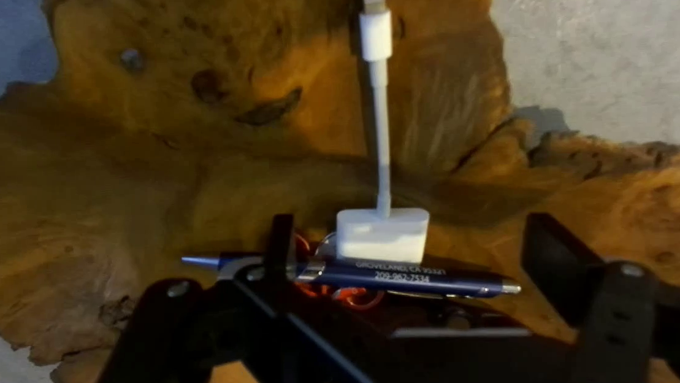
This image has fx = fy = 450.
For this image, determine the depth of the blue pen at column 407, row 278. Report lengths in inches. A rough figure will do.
Depth: 7 in.

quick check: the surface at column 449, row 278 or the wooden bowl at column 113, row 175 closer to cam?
the wooden bowl at column 113, row 175

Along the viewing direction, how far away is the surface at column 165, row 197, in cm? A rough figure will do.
Depth: 17 cm.

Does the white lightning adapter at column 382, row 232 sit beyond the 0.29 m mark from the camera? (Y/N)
N

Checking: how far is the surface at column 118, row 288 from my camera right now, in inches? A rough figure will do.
Looks like 7 in.

